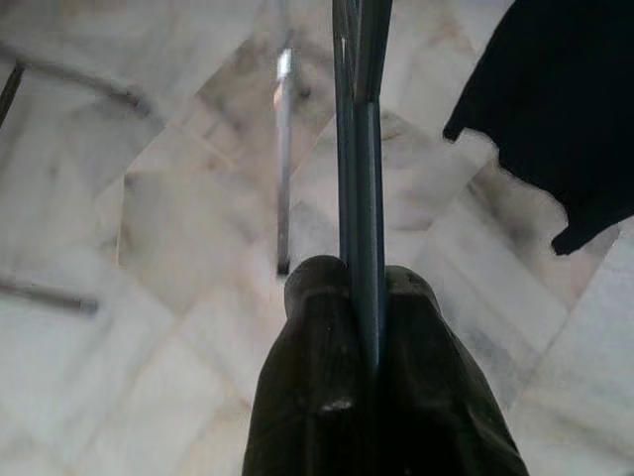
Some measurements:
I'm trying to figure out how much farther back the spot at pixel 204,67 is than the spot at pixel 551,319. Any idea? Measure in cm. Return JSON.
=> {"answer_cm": 20.9}
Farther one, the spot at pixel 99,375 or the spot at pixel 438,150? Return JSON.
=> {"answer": "spot at pixel 438,150"}
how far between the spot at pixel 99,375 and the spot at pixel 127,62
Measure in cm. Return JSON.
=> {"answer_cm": 73.3}
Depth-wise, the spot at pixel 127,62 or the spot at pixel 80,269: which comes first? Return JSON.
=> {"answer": "spot at pixel 80,269"}
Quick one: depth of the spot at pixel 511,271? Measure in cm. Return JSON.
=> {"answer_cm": 82.9}
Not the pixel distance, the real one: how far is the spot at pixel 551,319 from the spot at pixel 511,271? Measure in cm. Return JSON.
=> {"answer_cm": 11.7}
